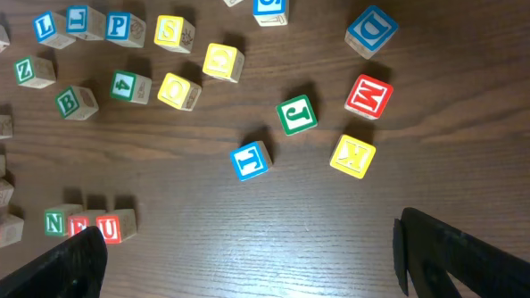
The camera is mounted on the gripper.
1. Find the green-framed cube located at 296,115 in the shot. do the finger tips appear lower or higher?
Lower
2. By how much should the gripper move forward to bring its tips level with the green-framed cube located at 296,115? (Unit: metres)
0.176m
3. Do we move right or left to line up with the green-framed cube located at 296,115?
Right
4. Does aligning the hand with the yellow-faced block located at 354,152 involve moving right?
Yes
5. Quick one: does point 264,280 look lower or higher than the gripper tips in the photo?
Lower
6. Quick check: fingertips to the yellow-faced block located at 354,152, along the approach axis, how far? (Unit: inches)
5.9in
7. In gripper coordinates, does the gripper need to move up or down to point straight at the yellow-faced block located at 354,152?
Down
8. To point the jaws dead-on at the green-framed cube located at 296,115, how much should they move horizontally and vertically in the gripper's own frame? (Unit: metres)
Right 0.049m, down 0.021m
